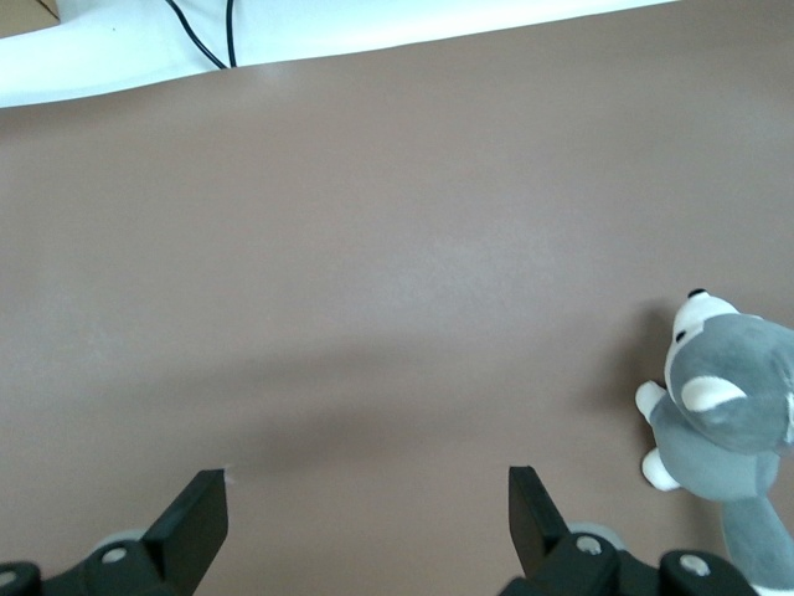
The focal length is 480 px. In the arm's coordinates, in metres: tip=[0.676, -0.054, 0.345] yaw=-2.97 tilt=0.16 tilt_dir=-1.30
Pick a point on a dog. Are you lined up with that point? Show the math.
Dog: pixel (726, 435)
Spot straight below the gripper: (393, 371)
Error right in the picture ≈ 0.267 m
Error up in the picture ≈ -0.043 m
Picture right, in the arm's axes = (cos(yaw), sin(yaw)) = (cos(-2.97), sin(-2.97)) = (-0.985, -0.171)
Picture up, in the arm's axes = (-sin(yaw), cos(yaw)) = (0.171, -0.985)
Move = error right * picture right + error up * picture up = 0.267 * (-0.985, -0.171) + (-0.043) * (0.171, -0.985) = (-0.270, -0.003) m
Goal = tip + move = (0.676, -0.054) + (-0.270, -0.003) = (0.406, -0.057) m
Length of the move = sqrt((-0.270)^2 + (-0.003)^2) = 0.270 m
Lined up (within 0.02 m)? 0.270 >= 0.02, so no
